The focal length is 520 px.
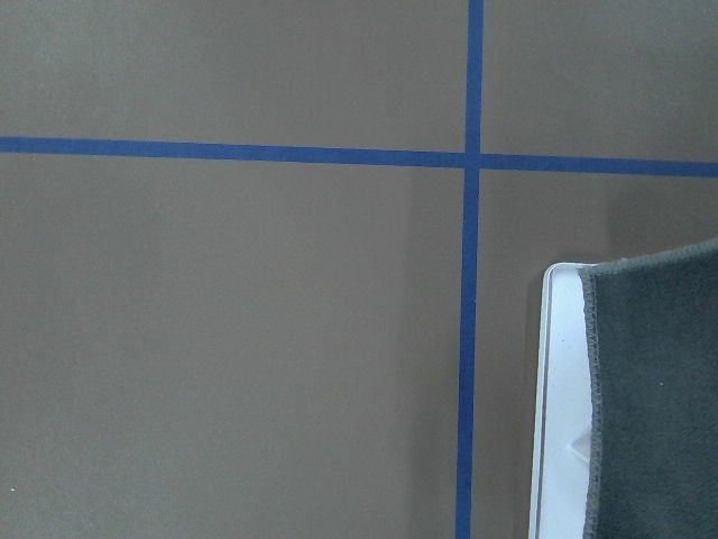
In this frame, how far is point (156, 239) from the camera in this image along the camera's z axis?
13.14 inches

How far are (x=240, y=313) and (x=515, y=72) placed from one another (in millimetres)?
238

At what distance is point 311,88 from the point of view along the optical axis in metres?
0.338

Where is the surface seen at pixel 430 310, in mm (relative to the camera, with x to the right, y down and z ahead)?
(46, 25, 339)

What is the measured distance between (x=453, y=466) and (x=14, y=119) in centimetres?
36.0

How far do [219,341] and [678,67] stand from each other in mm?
352

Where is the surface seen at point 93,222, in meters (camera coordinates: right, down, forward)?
(-0.170, -0.032, 0.333)

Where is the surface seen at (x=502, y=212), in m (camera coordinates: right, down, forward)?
(0.093, -0.039, 0.341)

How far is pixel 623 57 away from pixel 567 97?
0.047 meters

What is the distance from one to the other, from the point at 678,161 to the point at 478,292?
0.524 feet

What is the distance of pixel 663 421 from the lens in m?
0.324

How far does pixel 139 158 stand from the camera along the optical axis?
0.334 m

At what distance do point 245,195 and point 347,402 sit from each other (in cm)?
14.8

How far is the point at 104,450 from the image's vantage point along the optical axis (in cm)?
33.1

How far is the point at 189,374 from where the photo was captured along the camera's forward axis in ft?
1.095

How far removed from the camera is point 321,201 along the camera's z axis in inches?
13.29

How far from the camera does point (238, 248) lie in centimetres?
33.5

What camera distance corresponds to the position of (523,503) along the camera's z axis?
0.340 metres
